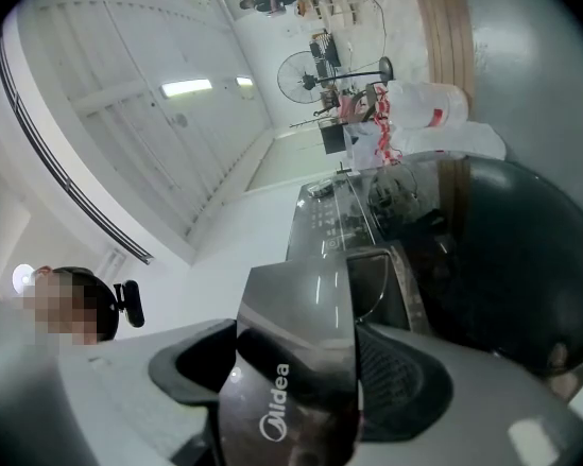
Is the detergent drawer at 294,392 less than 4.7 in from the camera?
Yes
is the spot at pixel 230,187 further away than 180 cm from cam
Yes
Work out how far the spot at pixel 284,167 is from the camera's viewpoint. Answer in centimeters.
Around 291.7 cm
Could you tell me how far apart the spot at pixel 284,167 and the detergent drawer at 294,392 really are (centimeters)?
Around 315.0 cm
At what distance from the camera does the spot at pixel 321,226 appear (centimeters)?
Around 27.2 cm
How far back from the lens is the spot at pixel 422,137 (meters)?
Around 0.455 m
